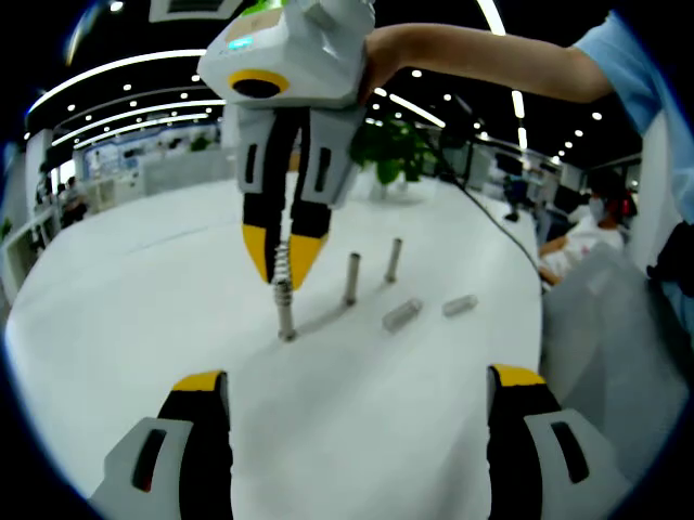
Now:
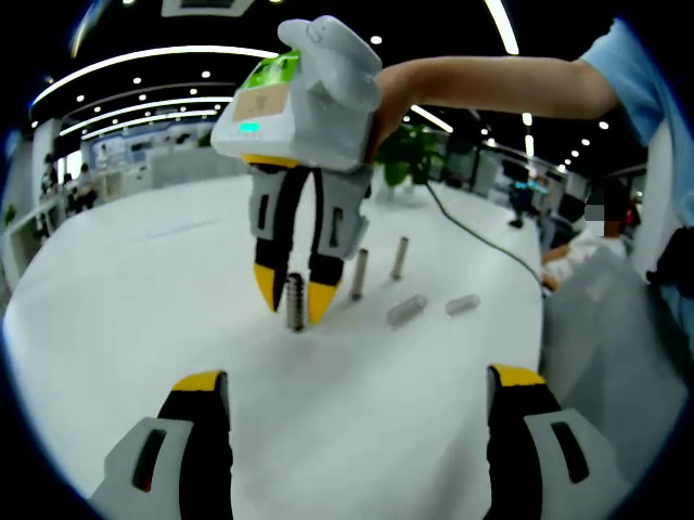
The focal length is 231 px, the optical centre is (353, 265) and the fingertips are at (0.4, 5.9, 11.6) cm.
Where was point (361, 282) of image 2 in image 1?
[354, 286]
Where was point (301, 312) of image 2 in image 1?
[291, 319]
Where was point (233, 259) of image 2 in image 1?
[226, 264]
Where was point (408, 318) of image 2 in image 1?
[404, 322]
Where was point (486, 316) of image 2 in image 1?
[484, 317]
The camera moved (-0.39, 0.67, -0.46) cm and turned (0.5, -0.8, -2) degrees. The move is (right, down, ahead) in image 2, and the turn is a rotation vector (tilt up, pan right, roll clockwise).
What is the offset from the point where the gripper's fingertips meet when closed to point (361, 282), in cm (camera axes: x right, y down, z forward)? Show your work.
In image 1: (354, 286)
Lens distortion: small
With the camera's turn undone = (354, 286) rotated by (-0.5, 0.8, 2) degrees = (356, 288)
Parallax in y = 288 - 282 = 6 px, too small to triangulate
Estimated depth ≈ 25.0 cm
Right of the camera = (x - centre x) × depth / focal length = (361 - 353) × 25.0 / 231 = 0.9 cm
Down from the camera = (y - centre y) × depth / focal length = (282 - 265) × 25.0 / 231 = 1.8 cm
Offset = (right, down, depth) - fingertips = (0.9, 1.8, 25.0) - (0.4, 5.9, 11.6) = (0.5, -4.1, 13.4) cm
Is that point where the fingertips would close? no
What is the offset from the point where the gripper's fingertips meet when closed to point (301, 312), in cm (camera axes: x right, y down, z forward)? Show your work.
In image 1: (291, 319)
Lens distortion: small
With the camera's turn undone = (291, 319) rotated by (-0.5, 0.8, 2) degrees = (292, 319)
Parallax in x = 292 - 301 = -9 px, too small to triangulate
Estimated depth ≈ 19.5 cm
Right of the camera ≈ -4.5 cm
Down from the camera ≈ 4.1 cm
Offset = (right, down, depth) - fingertips = (-4.5, 4.1, 19.5) - (0.4, 5.9, 11.6) = (-4.9, -1.8, 7.9) cm
Is that point where the fingertips would close? no
